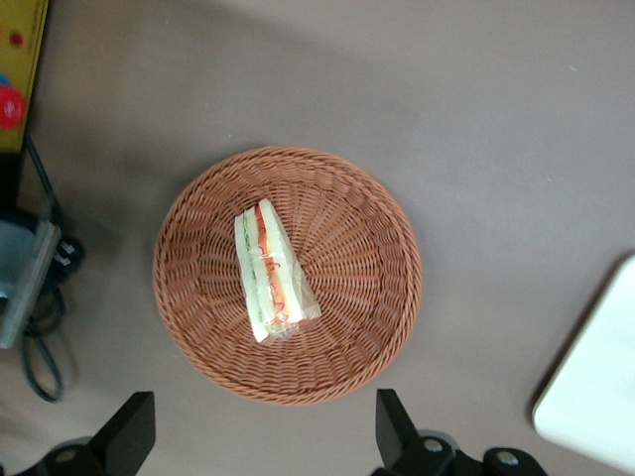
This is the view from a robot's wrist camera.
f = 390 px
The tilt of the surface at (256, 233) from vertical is 39°.
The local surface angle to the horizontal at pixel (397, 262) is 64°.
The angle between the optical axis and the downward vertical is 11°.
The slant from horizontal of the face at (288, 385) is 56°.
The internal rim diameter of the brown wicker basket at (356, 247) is 10.7 in.
